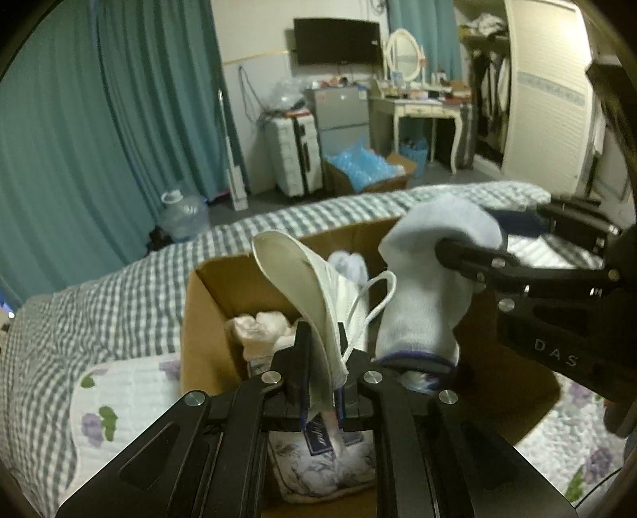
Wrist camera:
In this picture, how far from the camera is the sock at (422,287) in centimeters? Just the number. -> 13.4
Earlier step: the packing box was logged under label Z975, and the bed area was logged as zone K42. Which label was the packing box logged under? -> Z975
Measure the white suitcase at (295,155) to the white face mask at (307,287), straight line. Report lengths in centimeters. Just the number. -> 161.5
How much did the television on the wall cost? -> The photo can't show what the television cost.
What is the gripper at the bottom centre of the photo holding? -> A white face mask
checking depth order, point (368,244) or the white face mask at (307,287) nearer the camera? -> white face mask at (307,287)
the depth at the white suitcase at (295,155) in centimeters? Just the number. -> 151.9
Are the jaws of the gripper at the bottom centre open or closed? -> They are closed around an item.
